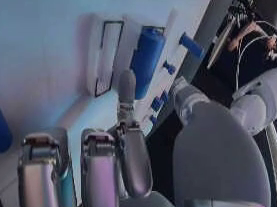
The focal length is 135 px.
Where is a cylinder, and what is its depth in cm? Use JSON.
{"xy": [144, 58], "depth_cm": 11.7}
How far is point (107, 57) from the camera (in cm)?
10.4
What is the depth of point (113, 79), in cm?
12.6
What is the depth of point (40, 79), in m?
0.071
